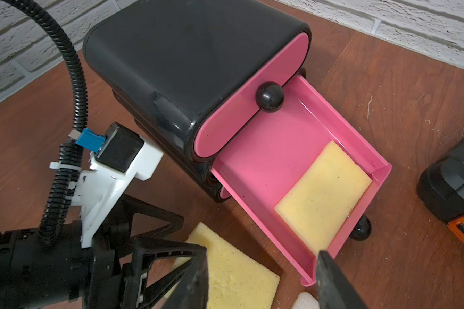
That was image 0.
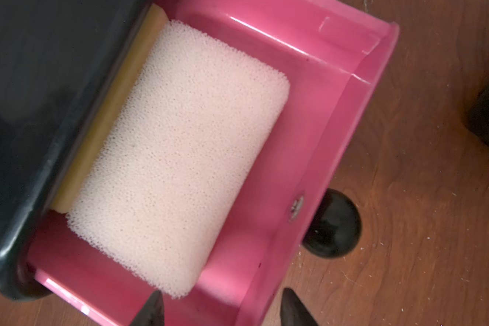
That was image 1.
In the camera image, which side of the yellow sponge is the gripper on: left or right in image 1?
Right.

